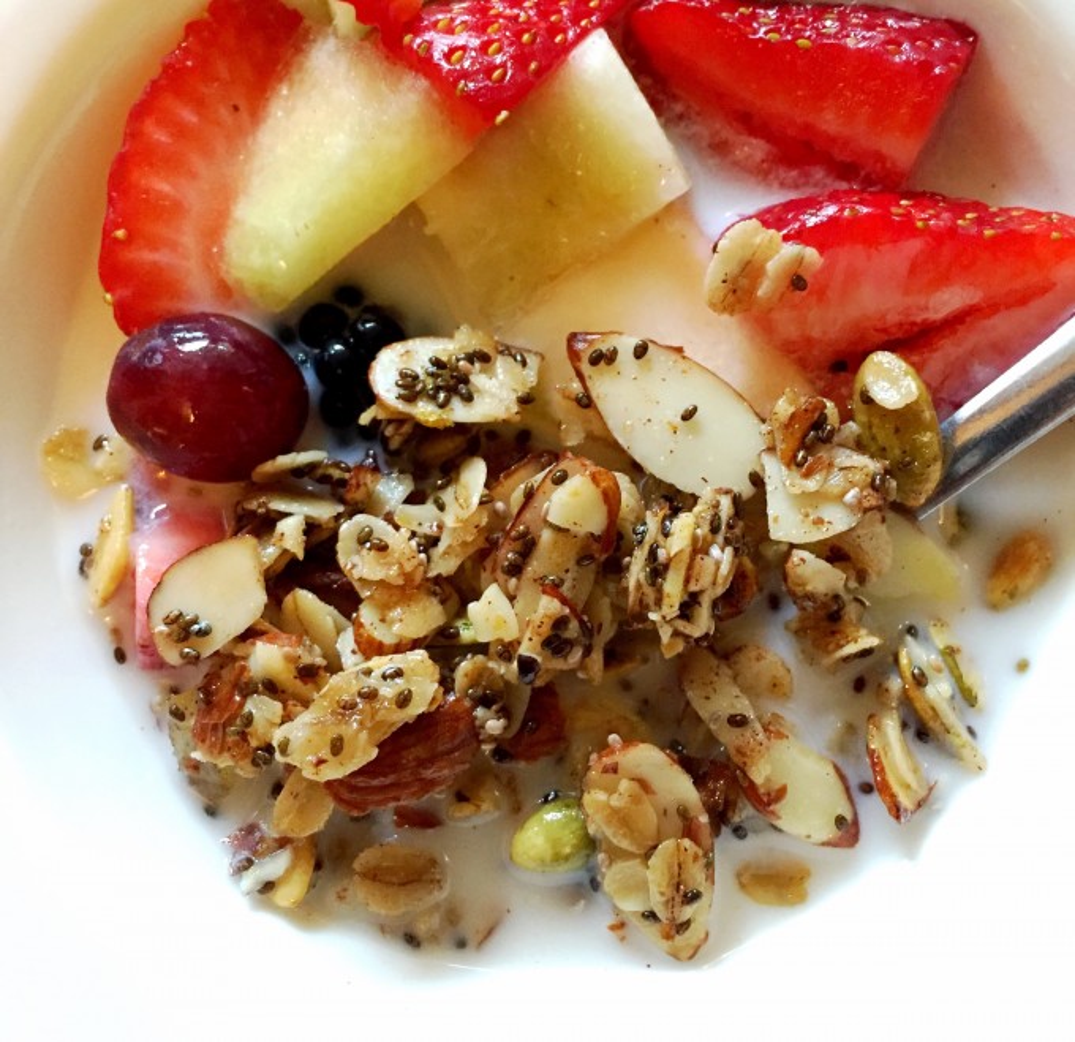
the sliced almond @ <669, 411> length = 0.022m.
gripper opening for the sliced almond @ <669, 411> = 0.011m.
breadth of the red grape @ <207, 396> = 0.016m.
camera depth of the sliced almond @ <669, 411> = 0.162m.
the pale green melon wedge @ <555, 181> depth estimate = 0.166m.
